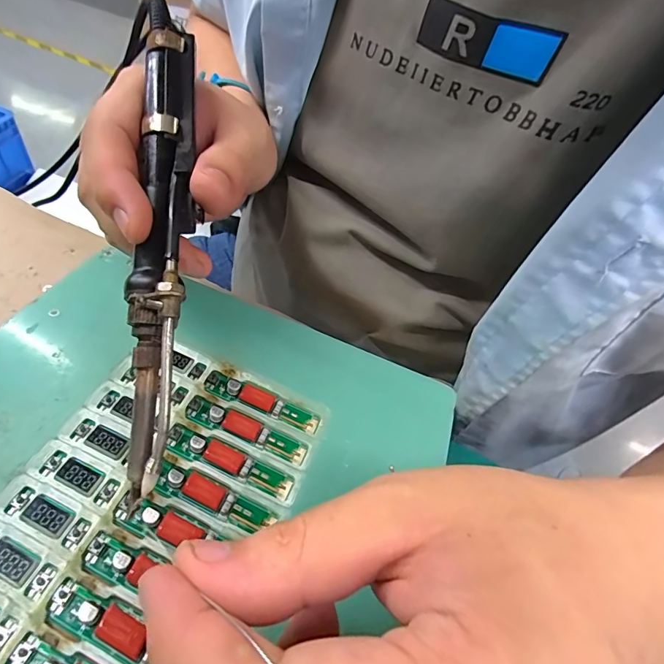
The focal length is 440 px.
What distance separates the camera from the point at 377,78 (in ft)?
0.700

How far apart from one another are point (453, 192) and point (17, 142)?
1.221 metres

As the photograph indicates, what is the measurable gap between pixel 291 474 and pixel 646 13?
7.98 inches

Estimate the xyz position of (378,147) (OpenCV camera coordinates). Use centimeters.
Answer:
(2.3, -9.7, 23.1)

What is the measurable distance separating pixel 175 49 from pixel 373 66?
9.4cm

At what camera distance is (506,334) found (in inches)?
8.63

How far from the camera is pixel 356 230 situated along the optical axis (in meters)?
0.261

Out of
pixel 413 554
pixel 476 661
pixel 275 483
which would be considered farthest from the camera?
pixel 275 483

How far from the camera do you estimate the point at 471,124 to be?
0.199 meters

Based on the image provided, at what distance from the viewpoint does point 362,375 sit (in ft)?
0.772

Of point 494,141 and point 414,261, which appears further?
point 414,261

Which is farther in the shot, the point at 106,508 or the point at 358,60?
the point at 358,60

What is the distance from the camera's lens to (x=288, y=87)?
238 mm

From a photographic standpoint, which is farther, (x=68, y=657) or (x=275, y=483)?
(x=275, y=483)

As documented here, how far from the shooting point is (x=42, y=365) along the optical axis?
0.618 feet

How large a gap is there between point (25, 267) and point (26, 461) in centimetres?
15.2

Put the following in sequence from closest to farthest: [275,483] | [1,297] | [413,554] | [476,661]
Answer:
[476,661] < [413,554] < [275,483] < [1,297]

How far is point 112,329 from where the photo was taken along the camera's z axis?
0.210m

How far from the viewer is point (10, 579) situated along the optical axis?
0.135 meters

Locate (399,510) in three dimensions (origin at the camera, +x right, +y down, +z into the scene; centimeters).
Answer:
(1.7, 4.6, 12.1)

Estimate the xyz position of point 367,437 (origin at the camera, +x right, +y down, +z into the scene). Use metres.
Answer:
(0.015, 0.048, 0.208)

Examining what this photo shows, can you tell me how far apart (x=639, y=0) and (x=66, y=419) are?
0.255m

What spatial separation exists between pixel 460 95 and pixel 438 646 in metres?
0.197
